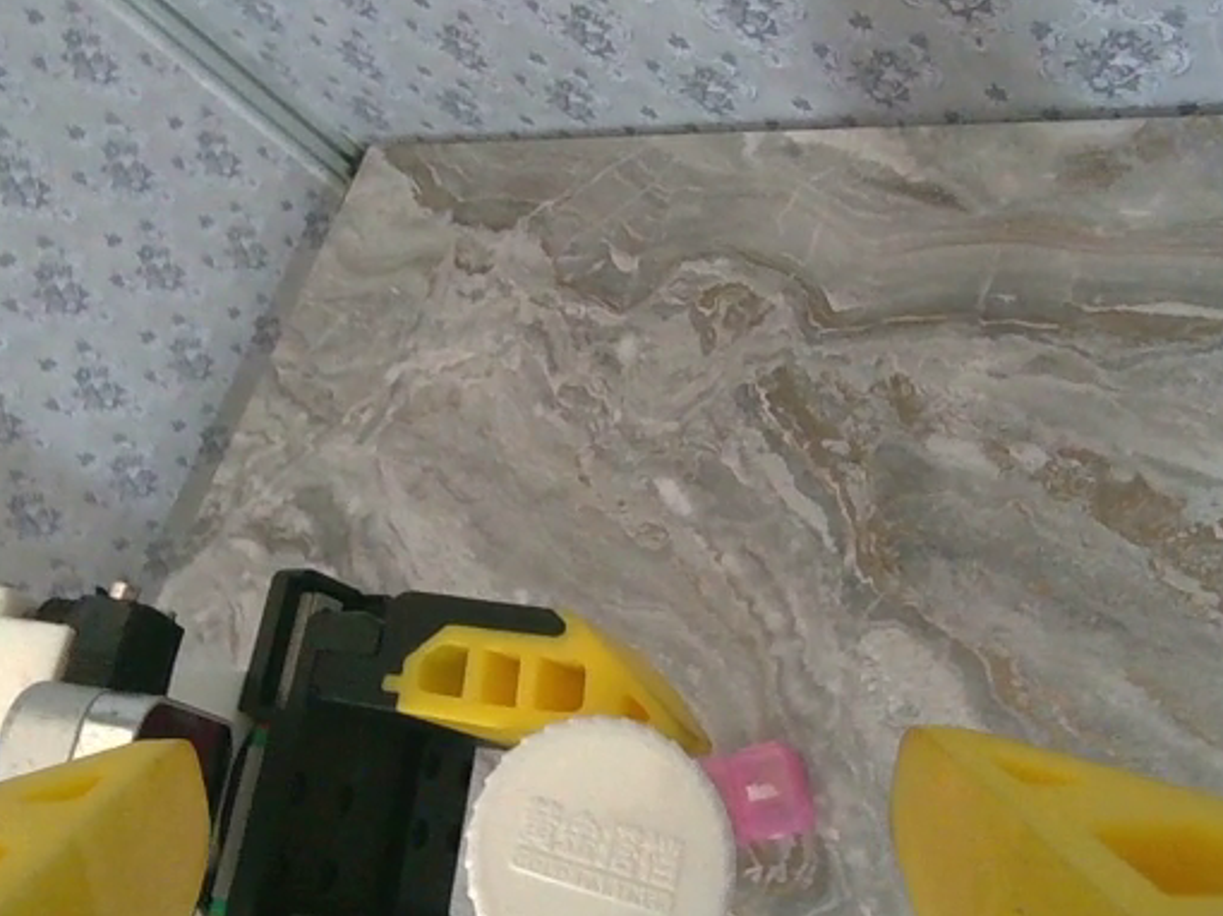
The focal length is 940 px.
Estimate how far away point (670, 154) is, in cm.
65.7
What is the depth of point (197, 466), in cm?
87.0
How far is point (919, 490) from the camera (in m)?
0.469
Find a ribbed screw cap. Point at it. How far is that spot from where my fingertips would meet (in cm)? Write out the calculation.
Where the fingertips would meet: pixel (548, 777), depth ≈ 9.3 cm
Ribbed screw cap: pixel (600, 821), depth ≈ 14.2 cm
Ahead = object depth - fingertip depth = 14.2 - 9.3 = 4.9 cm
Right of the fingertips ≈ 0.8 cm
Down from the fingertips ≈ 2.5 cm
Total distance = sqrt(ahead^2 + right^2 + down^2) = sqrt(4.9^2 + 0.8^2 + 2.5^2) = 5.6 cm
